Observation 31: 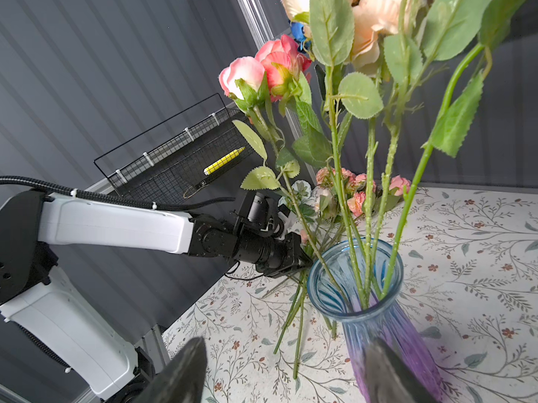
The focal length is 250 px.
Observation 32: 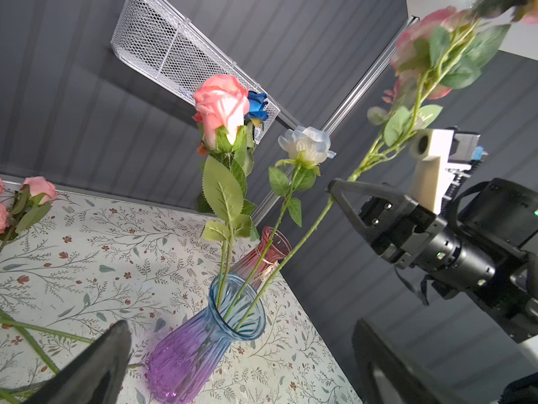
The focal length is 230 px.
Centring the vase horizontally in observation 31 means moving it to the left.
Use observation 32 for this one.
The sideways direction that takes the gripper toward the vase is left.
